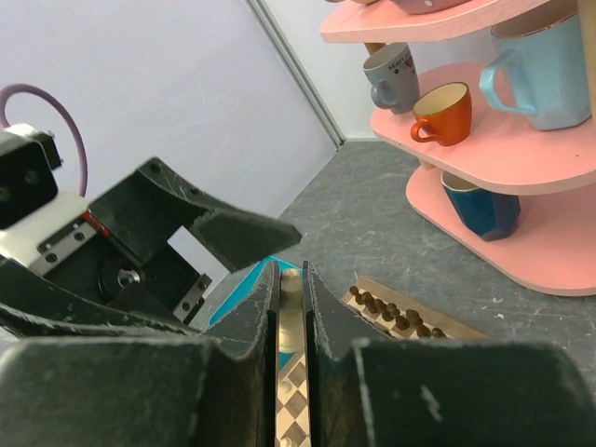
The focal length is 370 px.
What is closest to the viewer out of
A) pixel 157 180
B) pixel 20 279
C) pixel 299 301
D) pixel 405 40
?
pixel 299 301

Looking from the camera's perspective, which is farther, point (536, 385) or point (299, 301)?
point (299, 301)

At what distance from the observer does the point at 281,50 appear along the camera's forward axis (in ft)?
3.109

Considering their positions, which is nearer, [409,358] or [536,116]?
[409,358]

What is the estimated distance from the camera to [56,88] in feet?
2.316

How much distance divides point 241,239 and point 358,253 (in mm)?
479

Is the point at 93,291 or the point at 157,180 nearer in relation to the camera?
the point at 93,291

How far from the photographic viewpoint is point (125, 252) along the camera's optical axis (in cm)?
23.2

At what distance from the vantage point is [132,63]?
775mm

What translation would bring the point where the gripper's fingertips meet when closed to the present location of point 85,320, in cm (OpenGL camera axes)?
(-9.6, -2.7, -1.9)

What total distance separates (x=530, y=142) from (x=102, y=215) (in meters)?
0.393

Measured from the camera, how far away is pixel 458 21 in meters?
0.264

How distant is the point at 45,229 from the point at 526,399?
0.250 metres

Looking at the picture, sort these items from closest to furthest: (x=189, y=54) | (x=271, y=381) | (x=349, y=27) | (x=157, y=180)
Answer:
(x=271, y=381) → (x=157, y=180) → (x=349, y=27) → (x=189, y=54)

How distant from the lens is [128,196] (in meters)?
0.241

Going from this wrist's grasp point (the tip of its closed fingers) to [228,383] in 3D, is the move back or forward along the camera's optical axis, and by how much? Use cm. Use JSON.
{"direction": "back", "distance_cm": 10.2}

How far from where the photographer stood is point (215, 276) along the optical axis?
960 mm

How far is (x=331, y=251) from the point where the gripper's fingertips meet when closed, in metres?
0.595

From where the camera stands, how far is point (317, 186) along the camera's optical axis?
957 mm

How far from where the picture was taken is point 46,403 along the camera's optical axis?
0.102ft

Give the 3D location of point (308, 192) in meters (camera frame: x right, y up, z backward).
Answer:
(0.033, 0.084, -0.963)

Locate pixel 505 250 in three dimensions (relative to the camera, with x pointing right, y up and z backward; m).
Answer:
(0.282, -0.035, -0.489)

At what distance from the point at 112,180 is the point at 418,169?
2.129 feet

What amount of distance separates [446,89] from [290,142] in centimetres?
63.8

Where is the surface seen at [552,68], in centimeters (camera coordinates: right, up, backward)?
(21.9, 13.3, -30.7)

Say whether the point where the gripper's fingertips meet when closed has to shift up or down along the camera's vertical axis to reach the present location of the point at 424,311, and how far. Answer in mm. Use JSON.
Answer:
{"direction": "down", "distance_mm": 101}

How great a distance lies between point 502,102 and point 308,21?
0.648 meters
